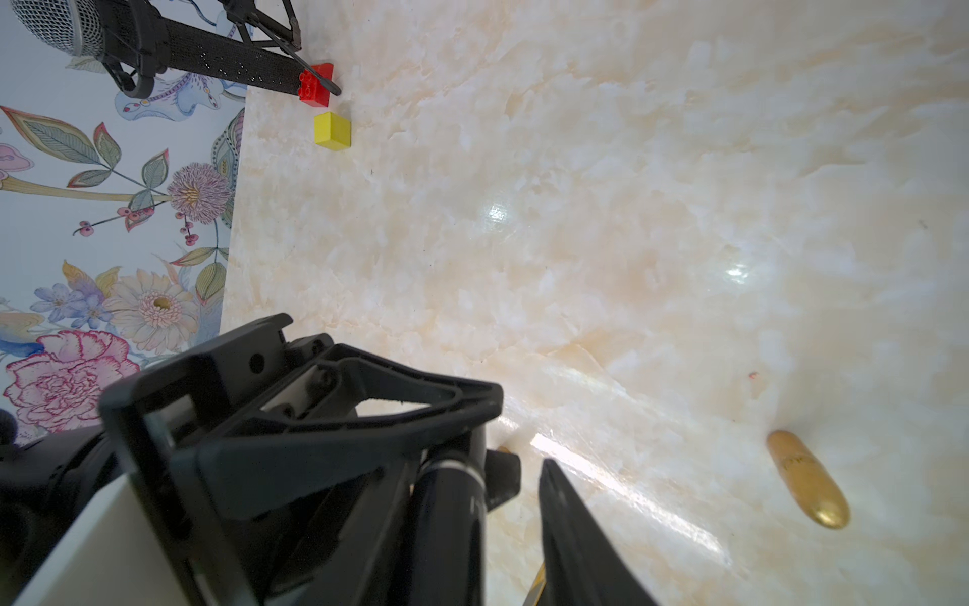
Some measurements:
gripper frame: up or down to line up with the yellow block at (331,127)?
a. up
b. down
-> a
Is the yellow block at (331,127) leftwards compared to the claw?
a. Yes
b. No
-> a
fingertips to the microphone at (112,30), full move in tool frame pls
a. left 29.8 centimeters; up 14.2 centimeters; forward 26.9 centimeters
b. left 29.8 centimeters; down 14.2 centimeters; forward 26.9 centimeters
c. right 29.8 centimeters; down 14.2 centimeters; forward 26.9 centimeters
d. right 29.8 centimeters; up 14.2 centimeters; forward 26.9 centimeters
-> a
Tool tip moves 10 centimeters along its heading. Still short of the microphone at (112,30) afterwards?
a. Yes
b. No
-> a
